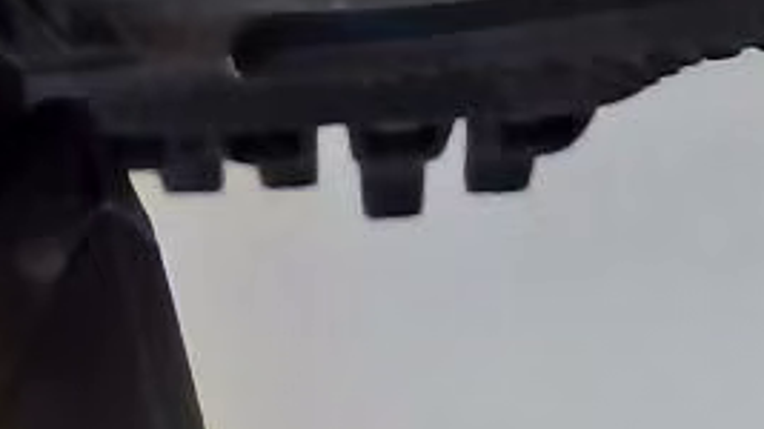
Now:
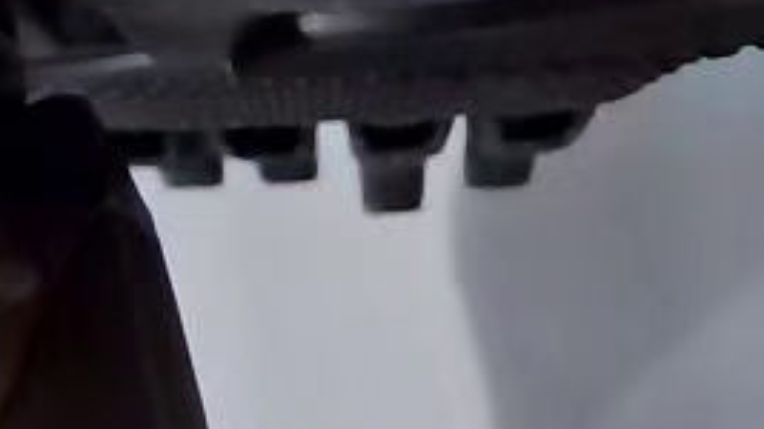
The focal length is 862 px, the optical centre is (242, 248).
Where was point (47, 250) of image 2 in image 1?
on the gripper
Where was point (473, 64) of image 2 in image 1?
on the gripper
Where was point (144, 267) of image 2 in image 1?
on the gripper
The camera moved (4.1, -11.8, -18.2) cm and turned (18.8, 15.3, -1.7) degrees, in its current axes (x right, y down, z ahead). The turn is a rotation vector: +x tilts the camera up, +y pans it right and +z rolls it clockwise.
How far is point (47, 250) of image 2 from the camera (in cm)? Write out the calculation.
Match in image 1: it moves with the camera, so can't triangulate
Estimated depth: about 6.3 cm
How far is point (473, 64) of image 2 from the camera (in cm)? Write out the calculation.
Match in image 1: it moves with the camera, so can't triangulate
Estimated depth: about 8.3 cm
